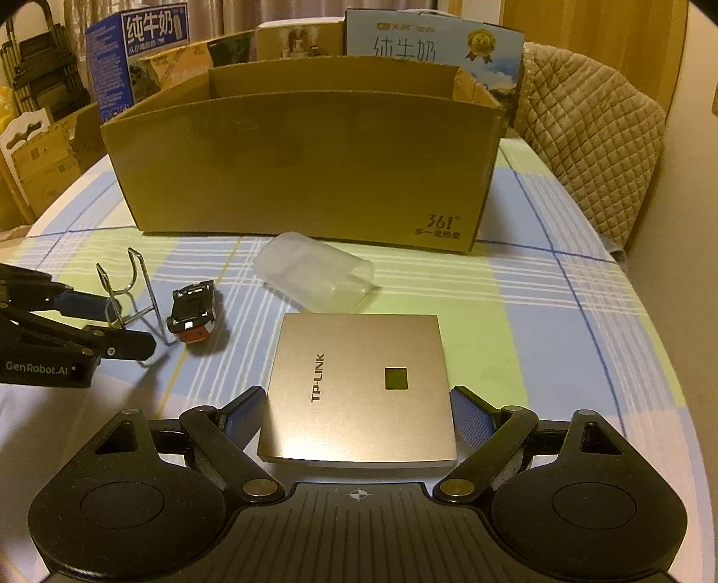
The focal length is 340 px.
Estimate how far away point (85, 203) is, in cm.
35.3
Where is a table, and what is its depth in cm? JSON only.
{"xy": [561, 314], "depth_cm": 22.9}
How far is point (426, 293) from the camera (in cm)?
24.2
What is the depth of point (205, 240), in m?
0.285
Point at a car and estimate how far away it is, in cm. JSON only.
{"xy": [193, 312], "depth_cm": 19.8}
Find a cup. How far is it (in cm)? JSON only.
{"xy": [314, 278], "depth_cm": 21.9}
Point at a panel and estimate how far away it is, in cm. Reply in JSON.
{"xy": [359, 386], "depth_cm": 13.9}
